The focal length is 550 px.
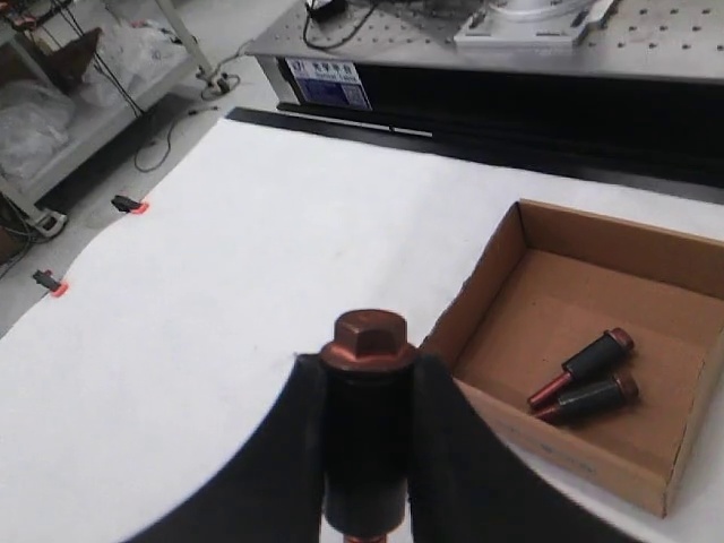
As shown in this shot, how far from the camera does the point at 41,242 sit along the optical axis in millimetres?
2253

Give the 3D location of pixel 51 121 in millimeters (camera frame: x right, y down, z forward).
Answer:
(-1312, -519, 2308)

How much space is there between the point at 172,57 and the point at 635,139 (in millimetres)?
2394

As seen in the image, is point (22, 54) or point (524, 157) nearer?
point (524, 157)

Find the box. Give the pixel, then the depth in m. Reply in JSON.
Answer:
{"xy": [485, 329], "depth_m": 0.400}

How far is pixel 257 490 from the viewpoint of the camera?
70 millimetres

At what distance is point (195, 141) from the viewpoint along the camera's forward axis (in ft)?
7.683

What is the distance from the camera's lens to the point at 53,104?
2.404 metres

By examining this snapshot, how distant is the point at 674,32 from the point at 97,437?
0.583m

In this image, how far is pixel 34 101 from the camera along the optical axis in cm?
239.6

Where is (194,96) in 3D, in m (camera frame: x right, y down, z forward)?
(-0.820, -0.708, 2.616)

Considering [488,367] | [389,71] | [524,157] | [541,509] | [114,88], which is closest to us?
[541,509]

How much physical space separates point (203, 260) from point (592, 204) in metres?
0.378

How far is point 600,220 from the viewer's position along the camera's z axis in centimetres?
36.7

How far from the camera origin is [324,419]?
0.304ft

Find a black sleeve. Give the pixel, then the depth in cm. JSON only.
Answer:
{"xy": [365, 436], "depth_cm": 10.3}

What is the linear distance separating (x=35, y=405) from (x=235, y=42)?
2.626 meters

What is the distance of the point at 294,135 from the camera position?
66.4 centimetres

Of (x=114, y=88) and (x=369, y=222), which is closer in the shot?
(x=369, y=222)
